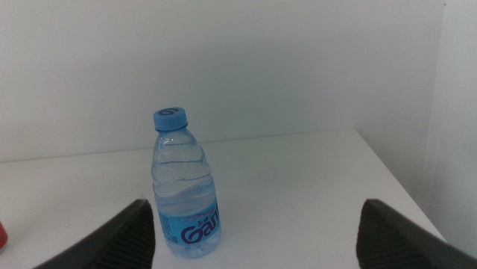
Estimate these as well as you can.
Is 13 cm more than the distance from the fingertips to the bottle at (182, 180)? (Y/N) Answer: N.
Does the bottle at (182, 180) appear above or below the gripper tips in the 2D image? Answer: Above.
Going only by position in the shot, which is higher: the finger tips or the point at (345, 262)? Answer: The finger tips.
